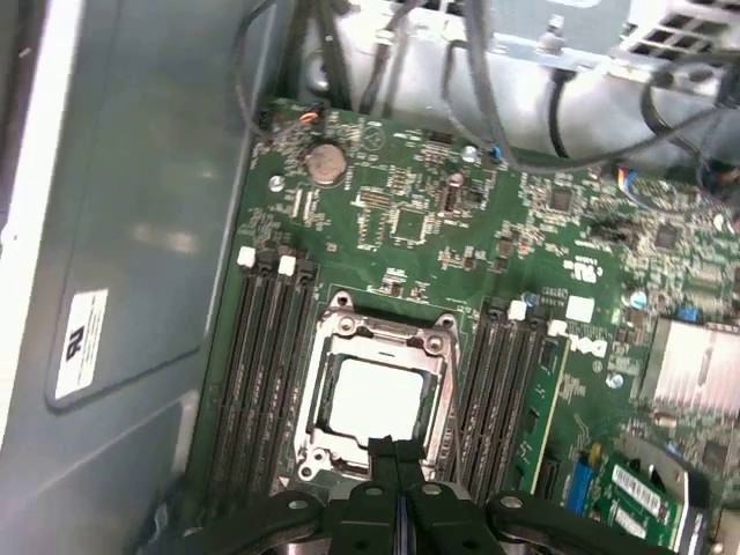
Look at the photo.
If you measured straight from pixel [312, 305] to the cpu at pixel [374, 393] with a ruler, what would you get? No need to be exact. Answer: Estimated: 6 cm.
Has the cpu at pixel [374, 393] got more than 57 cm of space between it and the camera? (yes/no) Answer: no
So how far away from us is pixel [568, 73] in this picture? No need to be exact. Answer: 24 cm.
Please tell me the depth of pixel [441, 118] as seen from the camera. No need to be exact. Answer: Roughly 25 cm from the viewpoint.
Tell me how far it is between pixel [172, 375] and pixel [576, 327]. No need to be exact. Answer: Close to 20 cm.
